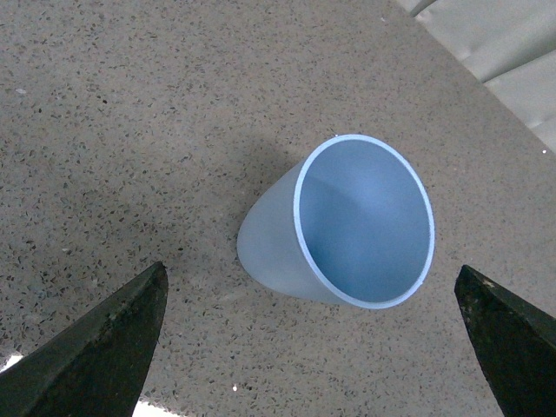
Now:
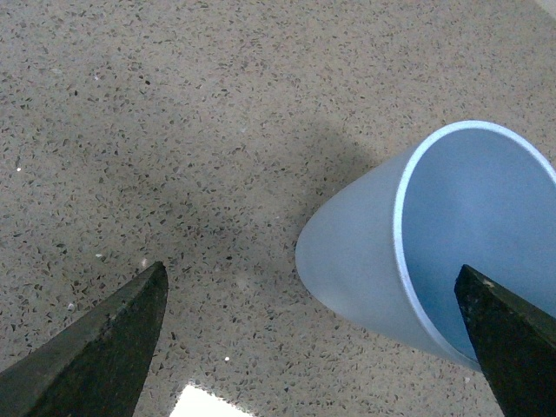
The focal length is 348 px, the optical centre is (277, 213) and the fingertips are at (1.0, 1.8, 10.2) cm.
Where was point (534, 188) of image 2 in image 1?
[405, 183]
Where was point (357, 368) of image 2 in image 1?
[292, 338]
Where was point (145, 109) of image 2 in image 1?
[103, 125]
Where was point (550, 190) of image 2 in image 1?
[415, 184]
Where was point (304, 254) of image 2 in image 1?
[243, 244]
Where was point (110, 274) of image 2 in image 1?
[76, 265]
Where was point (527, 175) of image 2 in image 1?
[398, 174]
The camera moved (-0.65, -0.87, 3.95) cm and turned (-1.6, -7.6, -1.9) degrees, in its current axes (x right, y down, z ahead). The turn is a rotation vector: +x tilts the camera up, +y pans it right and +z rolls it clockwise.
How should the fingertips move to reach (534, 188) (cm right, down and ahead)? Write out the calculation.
In image 1: (405, 183)
Lens distortion: small
With the camera's turn undone = (405, 183) rotated by (1.6, 7.6, 1.9) degrees = (462, 176)
Parallax in x = 462 - 534 = -72 px
Pixels from centre = 462 - 277 = 185 px
Depth = (focal length * move right - pixels from centre * move ahead) / parallax = (348 * (-0.65) - 185 * 3.95) / (-72) = (-226.2 - 730.75) / (-72) = -956.95 / (-72) = 13.3 cm
Right of the camera ≈ 10.0 cm
Down from the camera ≈ -1.0 cm
Offset = (right, down, depth) - fingertips = (10.0, -1.0, 13.3) - (1.0, 1.8, 10.2) = (9.0, -2.8, 3.1) cm
Would the fingertips close on that exact spot? no
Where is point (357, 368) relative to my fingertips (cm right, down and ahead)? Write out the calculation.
In image 1: (292, 338)
Lens distortion: small
With the camera's turn undone = (292, 338) rotated by (1.6, 7.6, 1.9) degrees = (334, 330)
Parallax in y = 330 - 368 = -38 px
Pixels from centre = 330 - 213 = 117 px
Depth = (focal length * move down - pixels from centre * move ahead) / parallax = (348 * (-0.87) - 117 * 3.95) / (-38) = (-302.76 - 462.15) / (-38) = -764.91 / (-38) = 20.1 cm
Right of the camera = (x - centre x) * depth / focal length = (357 - 277) * 20.1 / 348 = 4.6 cm
Down from the camera = (y - centre y) * depth / focal length = (368 - 213) * 20.1 / 348 = 9.0 cm
Offset = (right, down, depth) - fingertips = (4.6, 9.0, 20.1) - (1.0, 1.8, 10.2) = (3.6, 7.2, 9.9) cm
Would the fingertips close on that exact spot? no
